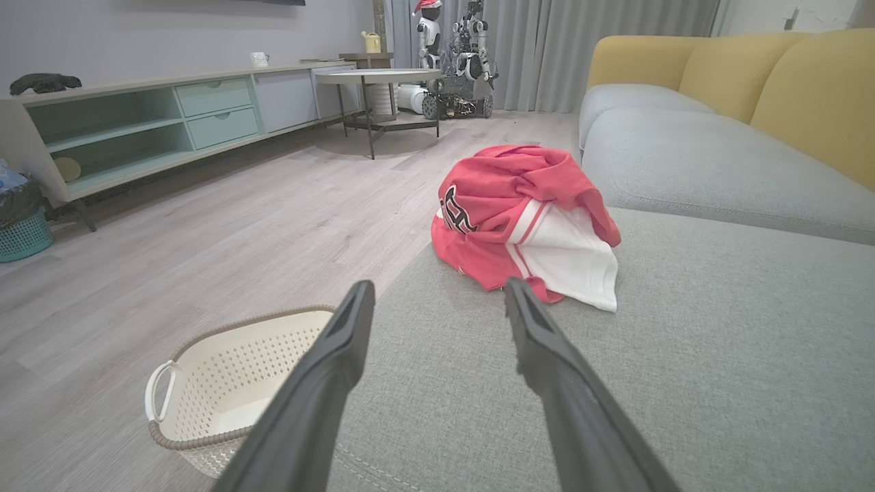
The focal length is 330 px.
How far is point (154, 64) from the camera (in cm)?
162.8
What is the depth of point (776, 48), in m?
1.23
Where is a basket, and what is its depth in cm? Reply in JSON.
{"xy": [225, 362], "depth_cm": 63.3}
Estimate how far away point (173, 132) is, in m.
1.60
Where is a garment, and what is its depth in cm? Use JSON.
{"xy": [520, 212], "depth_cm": 30.1}
